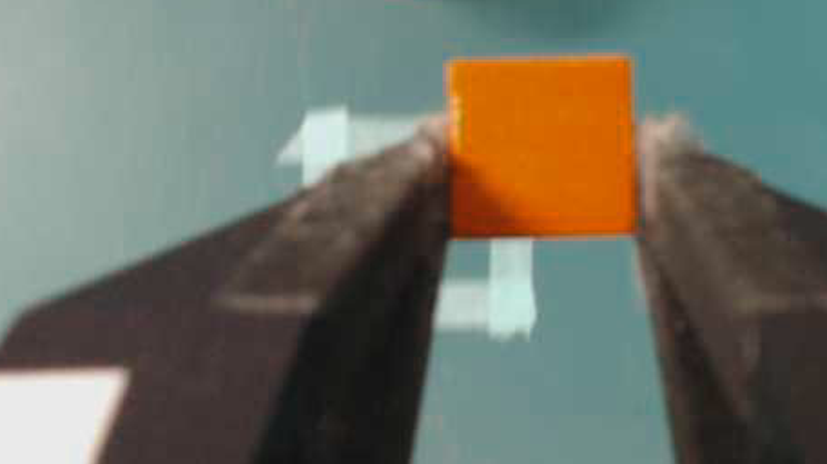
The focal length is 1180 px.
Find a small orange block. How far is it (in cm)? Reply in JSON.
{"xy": [543, 144], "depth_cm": 15.4}
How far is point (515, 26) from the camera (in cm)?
34.4
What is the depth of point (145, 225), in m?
0.327
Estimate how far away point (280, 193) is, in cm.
33.0
